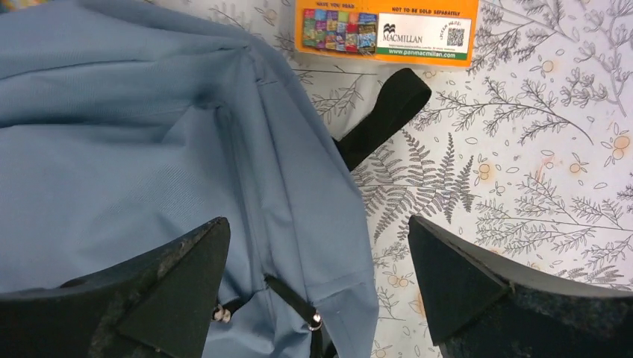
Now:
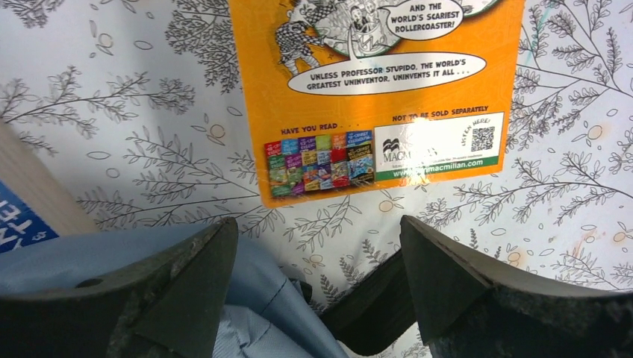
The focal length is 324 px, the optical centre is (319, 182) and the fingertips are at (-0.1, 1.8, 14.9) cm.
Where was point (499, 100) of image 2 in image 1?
[468, 9]
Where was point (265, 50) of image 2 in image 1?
out of view
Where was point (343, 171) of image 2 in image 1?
[353, 41]
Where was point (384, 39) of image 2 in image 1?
out of view
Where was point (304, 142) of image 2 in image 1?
[330, 13]
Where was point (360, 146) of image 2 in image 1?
[367, 25]
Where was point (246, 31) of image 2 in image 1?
out of view
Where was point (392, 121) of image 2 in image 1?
[391, 10]
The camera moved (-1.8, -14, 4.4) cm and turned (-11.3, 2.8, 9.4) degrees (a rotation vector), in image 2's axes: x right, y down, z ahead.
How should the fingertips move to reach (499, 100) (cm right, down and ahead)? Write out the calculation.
In image 1: (468, 9)
Lens distortion: small
Without the rotation = (468, 9) rotated by (11.3, -2.8, -9.4) degrees = (430, -104)
Parallax in y = -104 - 100 = -204 px
Pixels from centre = -104 - 182 = -286 px
Depth = (focal length * move down - pixels from centre * move ahead) / parallax = (324 * (-14) - (-286) * 4.4) / (-204) = (-4536 - (-1258.4)) / (-204) = -3277.6 / (-204) = 16.1 cm
Right of the camera = (x - centre x) * depth / focal length = (499 - 319) * 16.1 / 324 = 8.9 cm
Down from the camera = (y - centre y) * depth / focal length = (100 - 182) * 16.1 / 324 = -4.1 cm
From the fingertips = (right, down, depth) - fingertips = (8.9, -4.1, 16.1) - (-0.1, 1.8, 14.9) = (9.0, -5.9, 1.2) cm
Would the fingertips close on that exact spot? no
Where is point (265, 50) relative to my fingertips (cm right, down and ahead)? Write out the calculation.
In image 1: out of view, so can't triangulate
Estimated depth ~ 13.6 cm
Right of the camera = (x - centre x) * depth / focal length = (265 - 319) * 13.6 / 324 = -2.3 cm
Down from the camera = (y - centre y) * depth / focal length = (50 - 182) * 13.6 / 324 = -5.5 cm
From the fingertips = (right, down, depth) - fingertips = (-2.3, -5.5, 13.6) - (-0.1, 1.8, 14.9) = (-2.2, -7.3, -1.3) cm
Would the fingertips close on that exact spot? no
